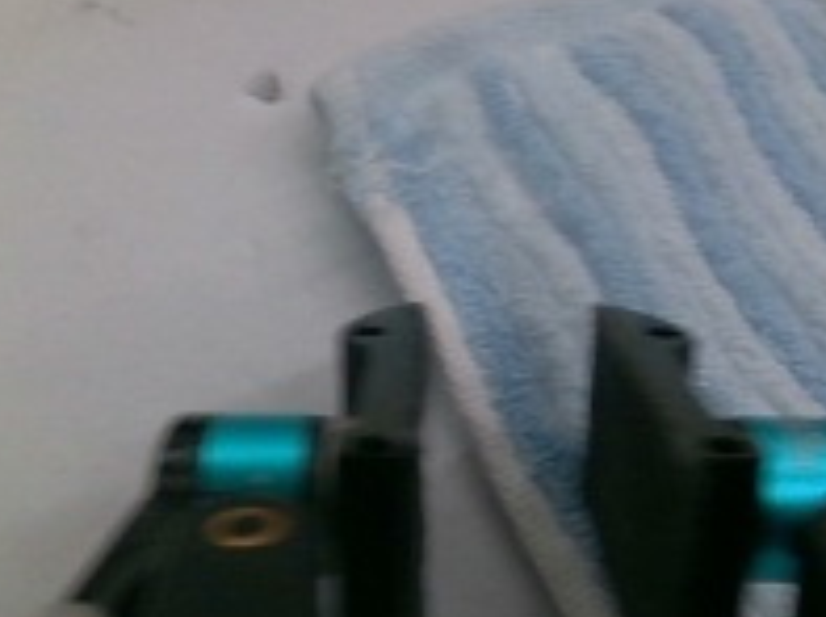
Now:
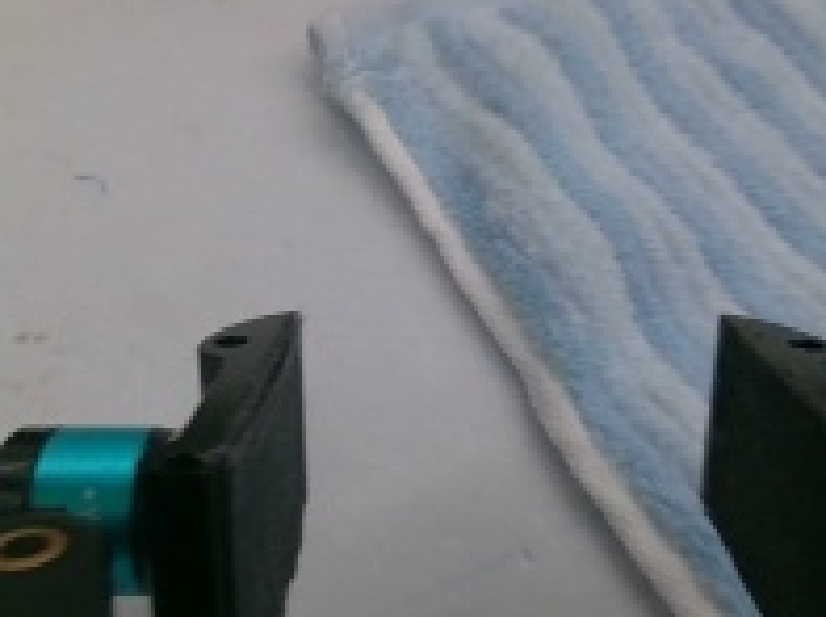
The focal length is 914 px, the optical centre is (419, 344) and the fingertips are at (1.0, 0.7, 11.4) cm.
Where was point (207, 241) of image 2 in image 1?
[101, 418]
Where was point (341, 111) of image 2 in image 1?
[354, 218]
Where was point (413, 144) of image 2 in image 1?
[448, 275]
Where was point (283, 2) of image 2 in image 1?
[215, 20]
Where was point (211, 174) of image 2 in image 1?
[113, 305]
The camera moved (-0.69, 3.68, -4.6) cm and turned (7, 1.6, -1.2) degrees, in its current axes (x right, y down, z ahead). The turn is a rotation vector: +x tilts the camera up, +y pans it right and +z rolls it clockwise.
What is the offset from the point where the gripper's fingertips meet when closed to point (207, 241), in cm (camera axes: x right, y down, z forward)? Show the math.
Match in image 1: (101, 418)
Lens distortion: small
Corrected for the turn = (101, 418) rotated by (-7, -1.6, 1.2) degrees = (64, 526)
Disparity in y = 526 − 241 = 285 px
Pixels from centre = 526 − 344 = 182 px
Depth = (focal length × move down − pixels from centre × move ahead) ÷ disparity = (914 × 3.68 − 182 × (-4.6)) ÷ 285 = (3363.52 − (-837.2)) ÷ 285 = 4200.72 ÷ 285 = 14.7 cm
Right of the camera = (x − centre x) × depth ÷ focal length = (207 − 419) × 14.7 ÷ 914 = -3.4 cm
Down from the camera = (y − centre y) × depth ÷ focal length = (241 − 344) × 14.7 ÷ 914 = -1.7 cm
From the fingertips = (right, down, depth) − fingertips = (-3.4, -1.7, 14.7) − (1.0, 0.7, 11.4) = (-4.4, -2.4, 3.3) cm
Between the fingers? no
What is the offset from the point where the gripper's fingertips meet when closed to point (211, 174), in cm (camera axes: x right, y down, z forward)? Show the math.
Match in image 1: (113, 305)
Lens distortion: small
Corrected for the turn = (113, 305) rotated by (-7, -1.6, 1.2) degrees = (83, 410)
Disparity in y = 410 − 174 = 236 px
Pixels from centre = 410 − 344 = 66 px
Depth = (focal length × move down − pixels from centre × move ahead) ÷ disparity = (914 × 3.68 − 66 × (-4.6)) ÷ 236 = (3363.52 − (-303.6)) ÷ 236 = 3667.12 ÷ 236 = 15.5 cm
Right of the camera = (x − centre x) × depth ÷ focal length = (211 − 419) × 15.5 ÷ 914 = -3.5 cm
Down from the camera = (y − centre y) × depth ÷ focal length = (174 − 344) × 15.5 ÷ 914 = -2.9 cm
From the fingertips = (right, down, depth) − fingertips = (-3.5, -2.9, 15.5) − (1.0, 0.7, 11.4) = (-4.5, -3.6, 4.1) cm
Between the fingers? no
